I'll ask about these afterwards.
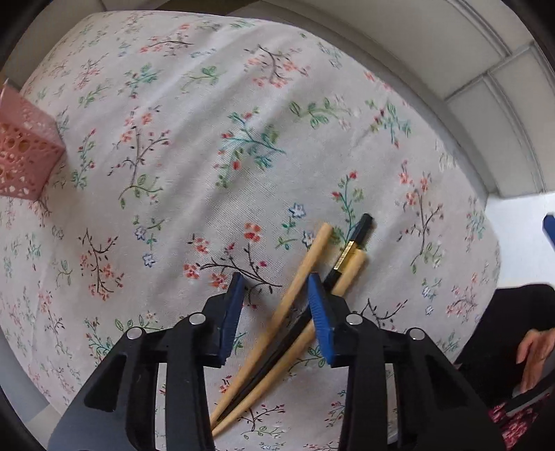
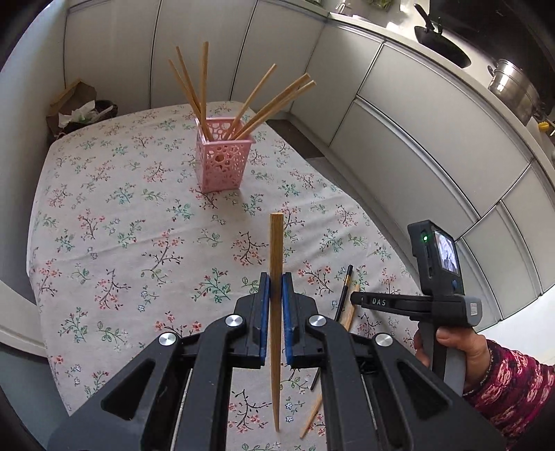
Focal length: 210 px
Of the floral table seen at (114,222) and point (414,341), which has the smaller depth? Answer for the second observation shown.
point (414,341)
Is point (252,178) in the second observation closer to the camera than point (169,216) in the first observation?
no
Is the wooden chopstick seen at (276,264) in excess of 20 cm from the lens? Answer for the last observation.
no
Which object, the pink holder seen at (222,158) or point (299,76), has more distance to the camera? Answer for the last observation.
point (299,76)
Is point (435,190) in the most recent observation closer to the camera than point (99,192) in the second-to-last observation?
no
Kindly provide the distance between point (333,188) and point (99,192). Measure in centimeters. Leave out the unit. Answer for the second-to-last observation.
16.8
